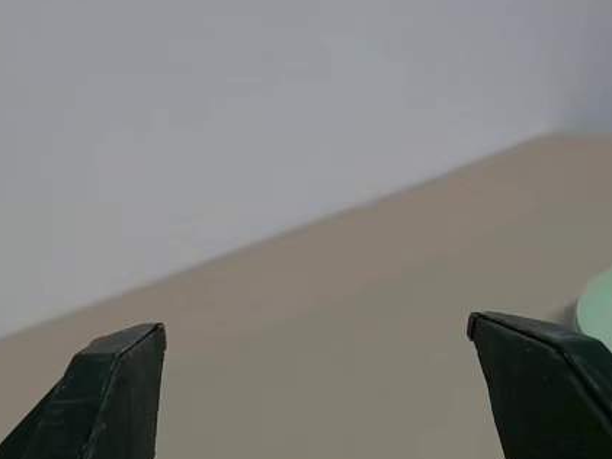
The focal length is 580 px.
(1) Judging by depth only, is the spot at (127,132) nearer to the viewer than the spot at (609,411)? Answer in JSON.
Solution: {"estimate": false}
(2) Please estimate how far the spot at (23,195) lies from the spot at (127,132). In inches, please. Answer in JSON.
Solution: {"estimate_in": 4.3}
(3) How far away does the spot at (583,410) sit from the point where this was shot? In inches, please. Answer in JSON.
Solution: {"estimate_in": 2.8}
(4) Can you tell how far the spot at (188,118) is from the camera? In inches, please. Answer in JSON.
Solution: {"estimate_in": 22.1}
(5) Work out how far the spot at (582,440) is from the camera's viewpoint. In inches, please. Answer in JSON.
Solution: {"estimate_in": 2.8}
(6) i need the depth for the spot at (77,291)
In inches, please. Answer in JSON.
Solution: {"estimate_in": 21.0}
